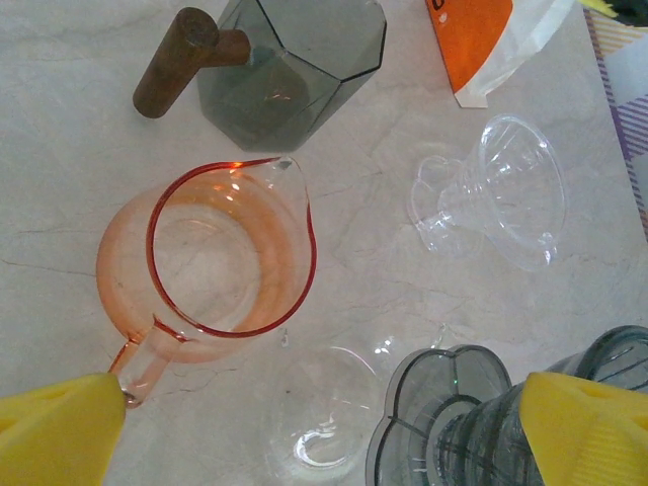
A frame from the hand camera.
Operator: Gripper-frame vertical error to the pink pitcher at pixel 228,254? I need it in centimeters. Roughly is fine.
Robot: 4 cm down
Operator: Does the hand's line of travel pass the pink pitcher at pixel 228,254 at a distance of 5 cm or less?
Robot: No
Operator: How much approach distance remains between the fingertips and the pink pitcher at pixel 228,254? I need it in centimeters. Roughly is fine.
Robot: 16 cm
